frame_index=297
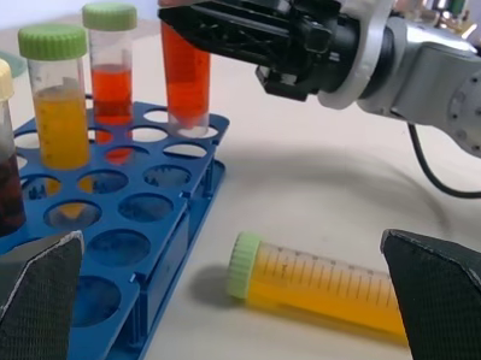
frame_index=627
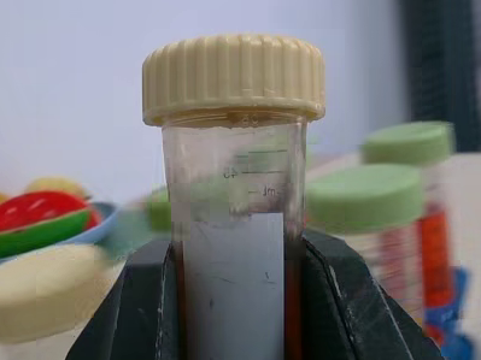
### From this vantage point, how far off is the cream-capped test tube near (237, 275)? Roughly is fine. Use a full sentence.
Seen from the camera, the cream-capped test tube near (237, 275) lies at a depth of 8 cm.

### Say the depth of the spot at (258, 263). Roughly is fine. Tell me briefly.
The camera depth at the spot at (258, 263) is 8 cm.

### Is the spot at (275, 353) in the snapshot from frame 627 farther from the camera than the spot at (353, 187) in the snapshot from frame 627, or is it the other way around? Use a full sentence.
Of the spot at (275, 353) in the snapshot from frame 627 and the spot at (353, 187) in the snapshot from frame 627, the one farther from the camera is the spot at (353, 187) in the snapshot from frame 627.

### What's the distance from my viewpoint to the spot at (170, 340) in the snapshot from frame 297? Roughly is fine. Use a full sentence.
The picture puts the spot at (170, 340) in the snapshot from frame 297 at a depth of 22 cm.

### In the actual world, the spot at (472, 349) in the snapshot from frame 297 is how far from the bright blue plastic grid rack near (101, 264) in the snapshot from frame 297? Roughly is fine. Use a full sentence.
The spot at (472, 349) in the snapshot from frame 297 and the bright blue plastic grid rack near (101, 264) in the snapshot from frame 297 sit about 16 cm from each other.

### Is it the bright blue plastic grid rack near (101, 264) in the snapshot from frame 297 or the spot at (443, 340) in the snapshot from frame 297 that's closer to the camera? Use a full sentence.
Of the bright blue plastic grid rack near (101, 264) in the snapshot from frame 297 and the spot at (443, 340) in the snapshot from frame 297, the shallower in depth is the spot at (443, 340) in the snapshot from frame 297.

